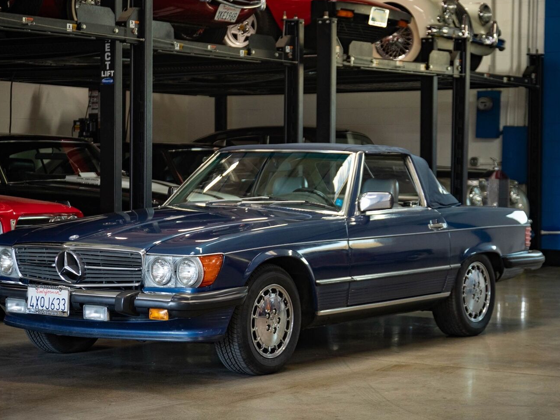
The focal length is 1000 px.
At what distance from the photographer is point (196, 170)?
7.12 m

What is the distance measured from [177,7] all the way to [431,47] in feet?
12.1

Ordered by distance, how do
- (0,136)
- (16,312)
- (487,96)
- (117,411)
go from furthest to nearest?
(487,96) → (0,136) → (16,312) → (117,411)

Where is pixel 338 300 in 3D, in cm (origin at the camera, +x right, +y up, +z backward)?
(36, -56, -617)

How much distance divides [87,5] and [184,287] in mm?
3630

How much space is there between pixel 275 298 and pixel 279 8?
590 cm

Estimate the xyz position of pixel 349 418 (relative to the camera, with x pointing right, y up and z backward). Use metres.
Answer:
(0.34, -1.01, -4.85)

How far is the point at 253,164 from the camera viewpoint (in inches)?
268

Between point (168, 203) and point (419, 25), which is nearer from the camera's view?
point (168, 203)

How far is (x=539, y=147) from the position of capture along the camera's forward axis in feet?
48.6

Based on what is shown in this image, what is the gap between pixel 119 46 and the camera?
842 centimetres

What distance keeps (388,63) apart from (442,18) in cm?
138

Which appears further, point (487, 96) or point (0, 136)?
point (487, 96)

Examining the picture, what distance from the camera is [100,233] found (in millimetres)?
5647

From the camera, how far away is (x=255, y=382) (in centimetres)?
563

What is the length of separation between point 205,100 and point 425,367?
41.2 feet

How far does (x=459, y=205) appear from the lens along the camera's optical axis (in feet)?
24.4

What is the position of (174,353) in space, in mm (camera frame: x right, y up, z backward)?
(-693, -940, -6537)

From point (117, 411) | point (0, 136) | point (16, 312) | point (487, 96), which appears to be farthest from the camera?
point (487, 96)

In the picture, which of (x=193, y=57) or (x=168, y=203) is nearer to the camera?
(x=168, y=203)

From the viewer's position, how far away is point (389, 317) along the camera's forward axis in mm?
8450

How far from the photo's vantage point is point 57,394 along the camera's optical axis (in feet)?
17.3

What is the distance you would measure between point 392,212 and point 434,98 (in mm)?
5458
